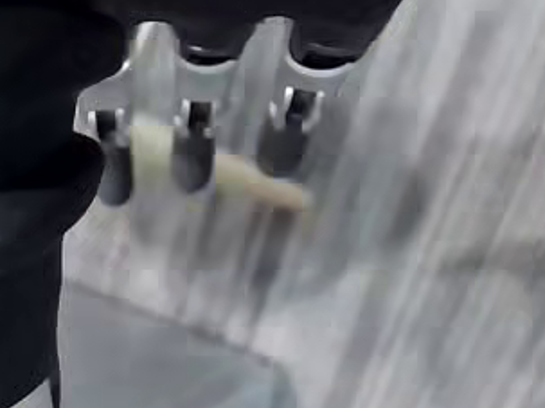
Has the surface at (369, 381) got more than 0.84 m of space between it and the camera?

No.

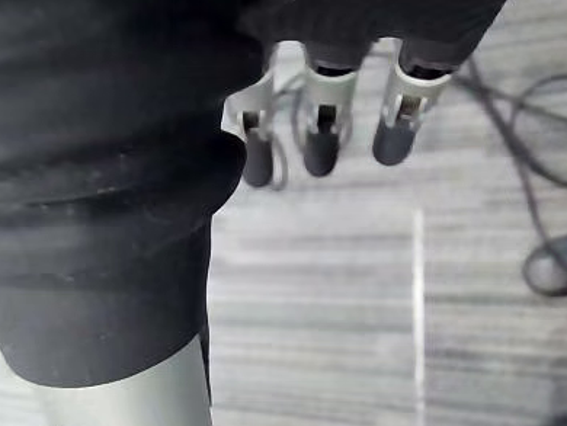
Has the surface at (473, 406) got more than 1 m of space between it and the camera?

No.

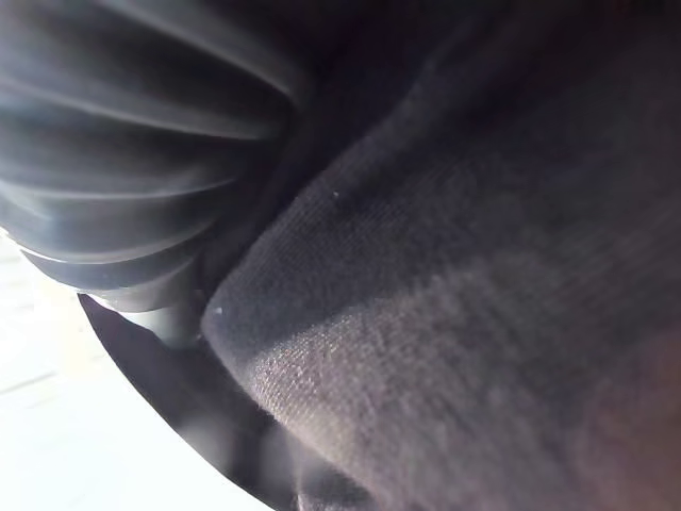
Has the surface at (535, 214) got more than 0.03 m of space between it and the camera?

Yes.

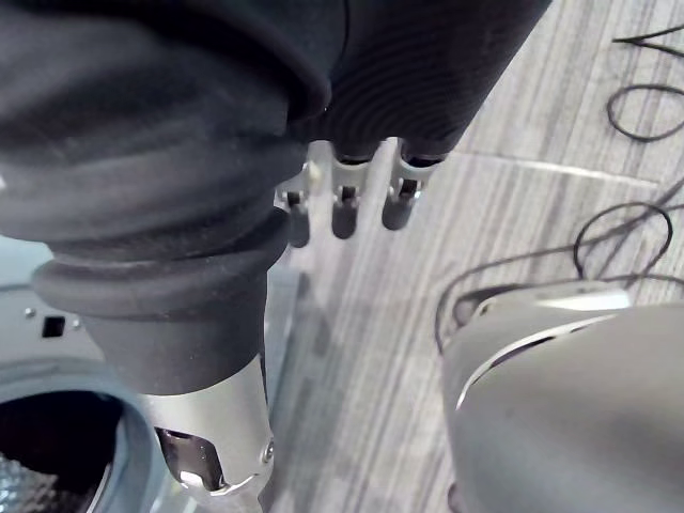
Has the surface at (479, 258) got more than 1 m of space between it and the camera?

No.

